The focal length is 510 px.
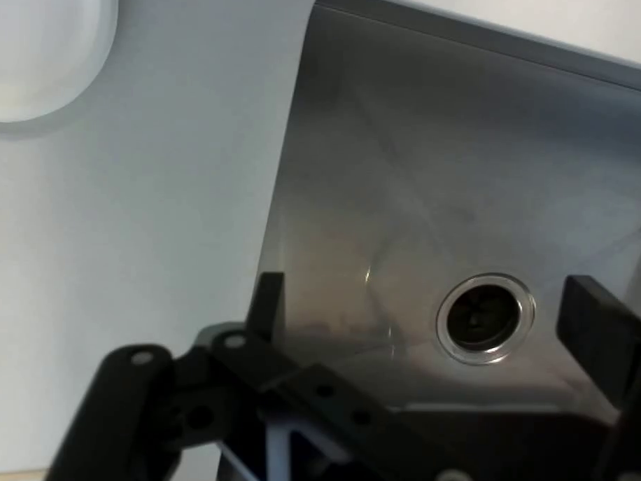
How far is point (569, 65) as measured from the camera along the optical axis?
0.343 metres

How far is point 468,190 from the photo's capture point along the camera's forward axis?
1.206 ft

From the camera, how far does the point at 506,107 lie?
350 mm

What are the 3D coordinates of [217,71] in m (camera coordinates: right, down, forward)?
(-0.065, -0.107, 0.325)

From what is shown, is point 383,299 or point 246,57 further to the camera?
point 383,299

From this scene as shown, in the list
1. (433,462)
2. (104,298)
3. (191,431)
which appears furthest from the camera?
(104,298)

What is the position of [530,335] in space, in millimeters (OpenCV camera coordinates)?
(169, 76, 411)

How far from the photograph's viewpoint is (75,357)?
1.249 ft

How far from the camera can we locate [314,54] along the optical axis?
0.330 metres

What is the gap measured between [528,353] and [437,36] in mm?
257

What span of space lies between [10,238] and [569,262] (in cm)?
40.3

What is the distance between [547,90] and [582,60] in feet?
0.094

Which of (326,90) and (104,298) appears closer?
(326,90)

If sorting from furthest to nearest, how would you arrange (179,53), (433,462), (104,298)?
1. (104,298)
2. (179,53)
3. (433,462)

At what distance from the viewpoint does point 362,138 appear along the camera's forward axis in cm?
35.0

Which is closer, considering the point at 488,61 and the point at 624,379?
the point at 624,379

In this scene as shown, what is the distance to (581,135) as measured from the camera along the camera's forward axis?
1.185ft

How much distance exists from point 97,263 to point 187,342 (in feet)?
0.283

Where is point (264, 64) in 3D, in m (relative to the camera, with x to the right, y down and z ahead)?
(-0.036, -0.111, 0.326)

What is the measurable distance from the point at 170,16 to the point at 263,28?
5.6 centimetres

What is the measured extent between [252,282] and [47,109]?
17.3 centimetres

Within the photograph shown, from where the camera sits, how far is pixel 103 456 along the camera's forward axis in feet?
0.269

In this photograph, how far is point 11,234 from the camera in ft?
1.143
